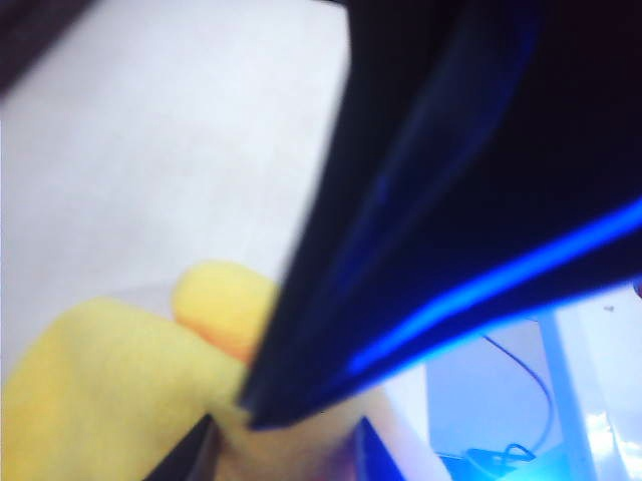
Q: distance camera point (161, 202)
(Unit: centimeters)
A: 30.8 cm
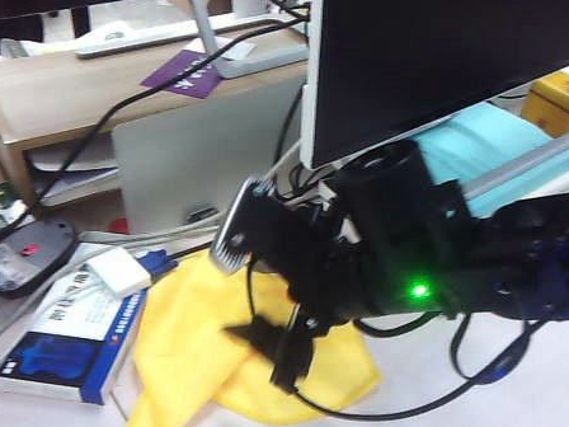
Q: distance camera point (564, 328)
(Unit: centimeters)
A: 60.7 cm
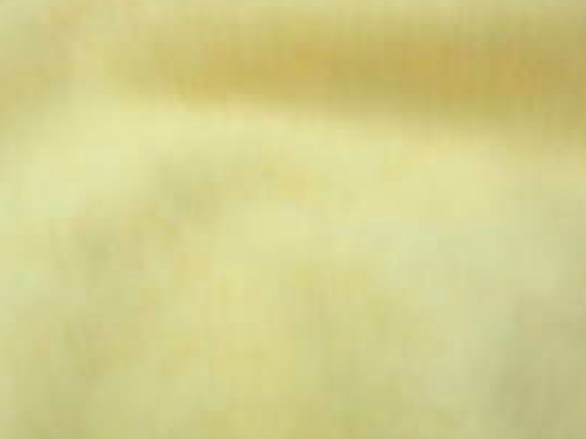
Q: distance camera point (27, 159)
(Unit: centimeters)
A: 15.1 cm
